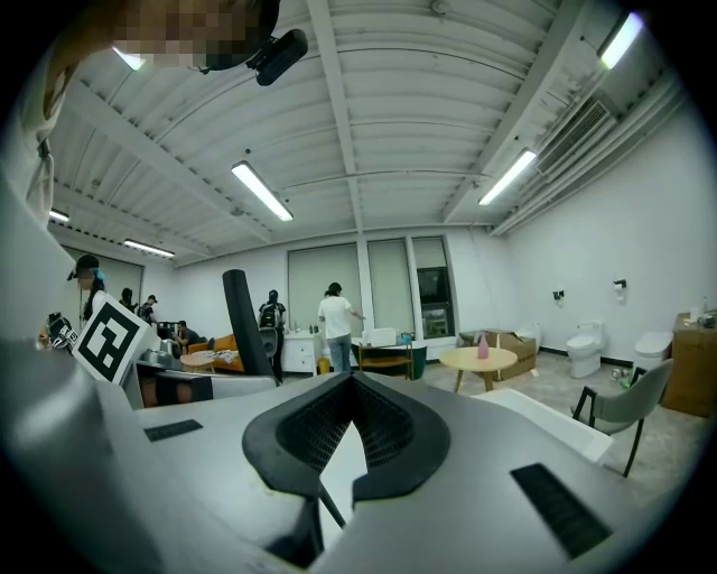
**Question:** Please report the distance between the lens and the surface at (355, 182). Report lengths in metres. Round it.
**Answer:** 1.9 metres

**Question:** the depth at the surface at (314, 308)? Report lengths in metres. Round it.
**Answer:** 3.2 metres

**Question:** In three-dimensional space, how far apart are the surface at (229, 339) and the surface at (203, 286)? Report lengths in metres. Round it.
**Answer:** 1.7 metres

